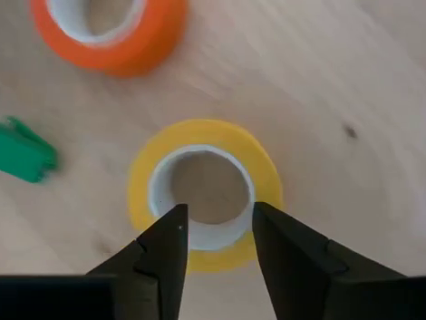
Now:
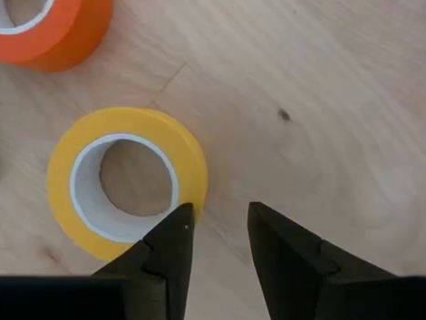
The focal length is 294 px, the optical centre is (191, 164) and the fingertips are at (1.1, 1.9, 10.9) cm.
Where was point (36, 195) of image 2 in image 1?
[102, 195]
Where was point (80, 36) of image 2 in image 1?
[156, 47]
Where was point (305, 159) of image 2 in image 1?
[371, 176]
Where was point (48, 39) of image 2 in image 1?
[129, 50]
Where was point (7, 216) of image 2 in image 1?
[70, 211]
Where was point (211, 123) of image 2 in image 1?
[275, 135]
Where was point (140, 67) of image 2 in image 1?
[207, 76]
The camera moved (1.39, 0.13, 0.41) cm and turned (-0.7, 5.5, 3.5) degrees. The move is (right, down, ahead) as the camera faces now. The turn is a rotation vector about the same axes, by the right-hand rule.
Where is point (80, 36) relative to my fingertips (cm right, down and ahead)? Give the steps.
Match in image 1: (156, 47)
Lens distortion: small
Corrected for the turn = (156, 47) rotated by (0.7, -5.5, -3.5) degrees = (119, 44)
Disparity in x = 119 − 80 = 39 px
Pixels from centre = 119 − 191 = -72 px
Depth = (focal length × move right − pixels from centre × move ahead) ÷ disparity = (294 × 1.39 − (-72) × 0.41) ÷ 39 = (408.66 − (-29.52)) ÷ 39 = 438.18 ÷ 39 = 11.2 cm
Right of the camera = (x − centre x) × depth ÷ focal length = (80 − 191) × 11.2 ÷ 294 = -4.2 cm
Down from the camera = (y − centre y) × depth ÷ focal length = (36 − 164) × 11.2 ÷ 294 = -4.9 cm
Offset = (right, down, depth) − fingertips = (-4.2, -4.9, 11.2) − (1.1, 1.9, 10.9) = (-5.3, -6.8, 0.3) cm
If I closed now, would that point be between the fingertips? no
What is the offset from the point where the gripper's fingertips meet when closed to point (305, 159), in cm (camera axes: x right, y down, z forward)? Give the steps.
Match in image 1: (371, 176)
Lens distortion: small
Corrected for the turn = (371, 176) rotated by (0.7, -5.5, -3.5) degrees = (334, 162)
Disparity in x = 334 − 305 = 29 px
Pixels from centre = 334 − 191 = 143 px
Depth = (focal length × move right − pixels from centre × move ahead) ÷ disparity = (294 × 1.39 − 143 × 0.41) ÷ 29 = (408.66 − 58.63) ÷ 29 = 350.03 ÷ 29 = 12.1 cm
Right of the camera = (x − centre x) × depth ÷ focal length = (305 − 191) × 12.1 ÷ 294 = 4.7 cm
Down from the camera = (y − centre y) × depth ÷ focal length = (159 − 164) × 12.1 ÷ 294 = -0.2 cm
Offset = (right, down, depth) − fingertips = (4.7, -0.2, 12.1) − (1.1, 1.9, 10.9) = (3.6, -2.1, 1.2) cm
If I closed now, would that point be between the fingertips? no
